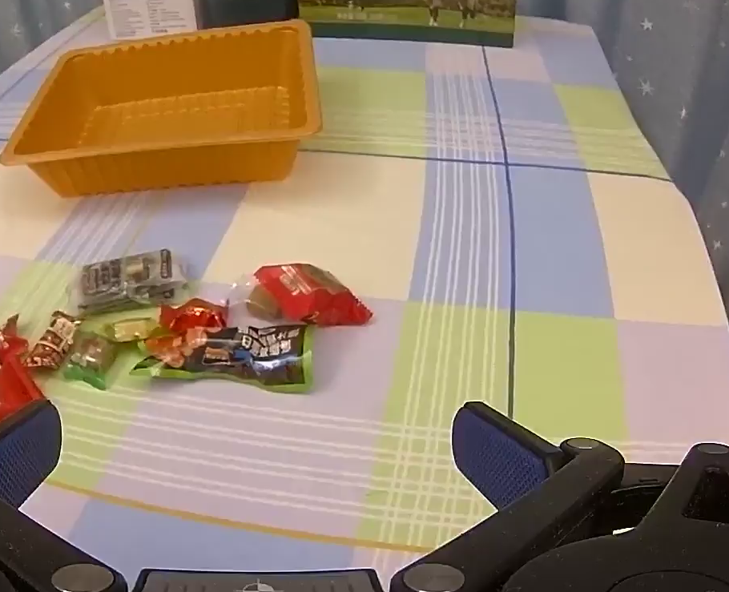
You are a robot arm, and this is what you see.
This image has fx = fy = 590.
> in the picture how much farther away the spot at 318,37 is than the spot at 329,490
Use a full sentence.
The spot at 318,37 is farther from the camera than the spot at 329,490 by 16.0 inches.
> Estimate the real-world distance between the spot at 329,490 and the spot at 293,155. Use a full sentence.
The spot at 329,490 and the spot at 293,155 are 11.0 inches apart.
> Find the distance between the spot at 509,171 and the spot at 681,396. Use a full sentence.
As the crow flies, the spot at 509,171 to the spot at 681,396 is 10.0 inches.
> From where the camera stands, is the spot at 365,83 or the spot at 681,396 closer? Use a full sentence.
Measured from the camera, the closer of the spot at 365,83 and the spot at 681,396 is the spot at 681,396.
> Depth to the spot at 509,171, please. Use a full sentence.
The camera sees the spot at 509,171 at a depth of 20.4 inches.
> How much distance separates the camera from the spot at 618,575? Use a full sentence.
The spot at 618,575 lies at roughly 2.3 inches from the camera.
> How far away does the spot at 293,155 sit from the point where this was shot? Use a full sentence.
The distance between the lens and the spot at 293,155 is 18.9 inches.
